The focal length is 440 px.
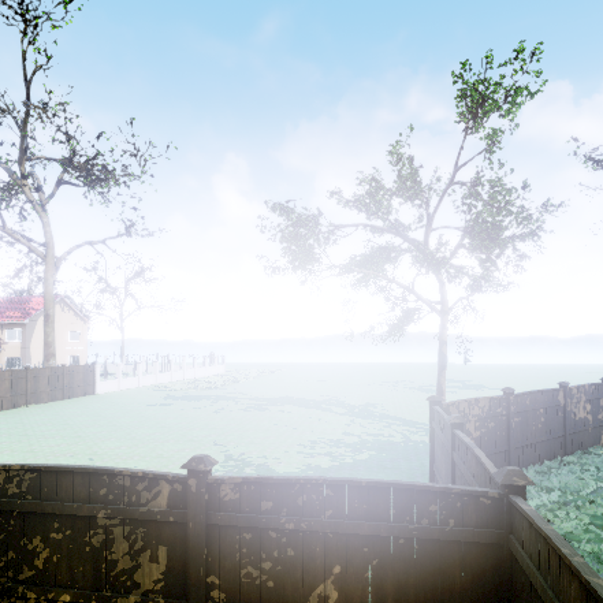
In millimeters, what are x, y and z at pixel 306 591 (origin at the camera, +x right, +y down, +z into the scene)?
(60, 3183, 4545)

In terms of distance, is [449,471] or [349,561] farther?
[449,471]

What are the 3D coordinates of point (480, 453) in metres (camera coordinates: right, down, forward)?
(2.39, 2.05, 5.66)

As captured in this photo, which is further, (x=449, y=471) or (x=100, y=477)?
(x=449, y=471)

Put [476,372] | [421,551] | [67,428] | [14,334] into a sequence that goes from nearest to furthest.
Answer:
[421,551] < [67,428] < [14,334] < [476,372]

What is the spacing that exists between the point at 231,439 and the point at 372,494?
13.9 meters

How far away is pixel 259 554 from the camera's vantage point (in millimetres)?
4676

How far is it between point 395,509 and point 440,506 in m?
0.47

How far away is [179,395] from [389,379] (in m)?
25.8

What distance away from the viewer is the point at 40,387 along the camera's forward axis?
28.6 meters

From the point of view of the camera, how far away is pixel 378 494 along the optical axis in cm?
452

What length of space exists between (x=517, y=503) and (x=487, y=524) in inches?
22.3

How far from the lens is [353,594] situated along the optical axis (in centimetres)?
446

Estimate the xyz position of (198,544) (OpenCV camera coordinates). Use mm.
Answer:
(-1150, 2749, 4722)

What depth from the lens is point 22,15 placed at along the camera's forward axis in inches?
1370

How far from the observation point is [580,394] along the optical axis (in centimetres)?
1500

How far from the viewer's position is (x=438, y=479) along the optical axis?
9447 millimetres

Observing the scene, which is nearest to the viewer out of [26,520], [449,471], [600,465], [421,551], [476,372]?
[421,551]

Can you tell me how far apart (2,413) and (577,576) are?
29.2 metres

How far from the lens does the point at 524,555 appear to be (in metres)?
3.74

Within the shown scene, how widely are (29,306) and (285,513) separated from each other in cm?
5461

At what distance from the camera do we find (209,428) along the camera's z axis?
19.8m

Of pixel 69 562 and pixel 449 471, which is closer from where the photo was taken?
pixel 69 562
